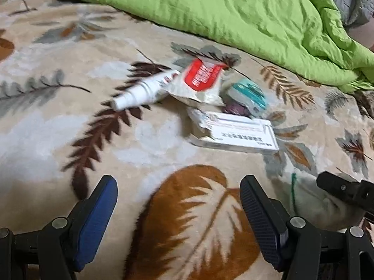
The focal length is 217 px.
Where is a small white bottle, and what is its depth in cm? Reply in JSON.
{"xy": [142, 93], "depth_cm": 23.9}
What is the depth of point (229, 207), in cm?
19.1
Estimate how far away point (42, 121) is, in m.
0.18
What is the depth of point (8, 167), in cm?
14.0
